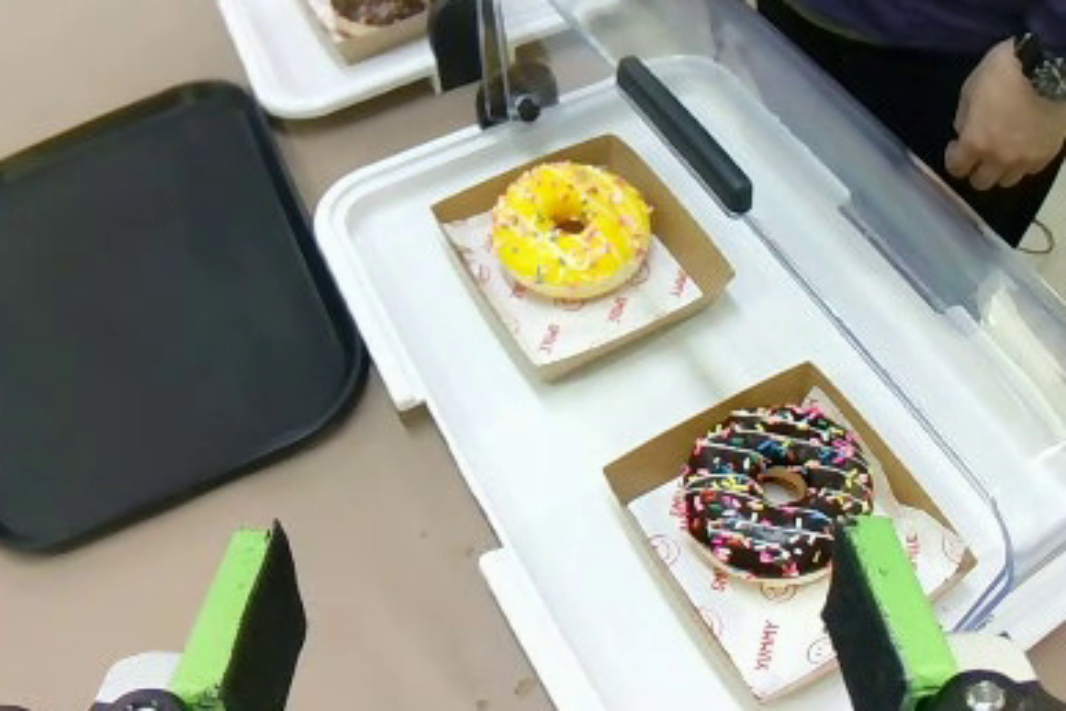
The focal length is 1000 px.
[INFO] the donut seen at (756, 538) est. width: 3.7 inches.
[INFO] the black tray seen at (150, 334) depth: 22.5 inches.
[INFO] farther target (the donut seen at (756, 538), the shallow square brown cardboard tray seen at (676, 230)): The shallow square brown cardboard tray.
